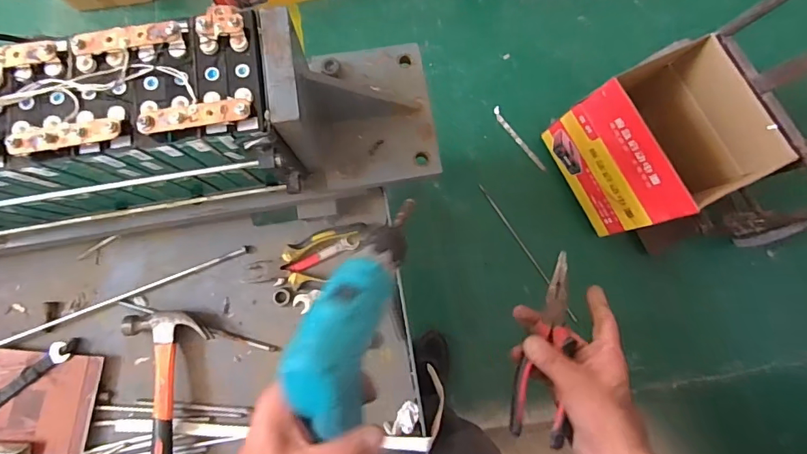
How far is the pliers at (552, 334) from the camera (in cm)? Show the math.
Edge pixels: (567, 258), (551, 446)
True span across the line of sight ≈ 19.7 cm
Apparent span = √((567 - 551)² + (446 - 258)²) = 189 px
Focal length ≈ 450 px
Distance from the camera = focal length × true span / apparent span = 450 × 19.7 / 189 = 46.9 cm
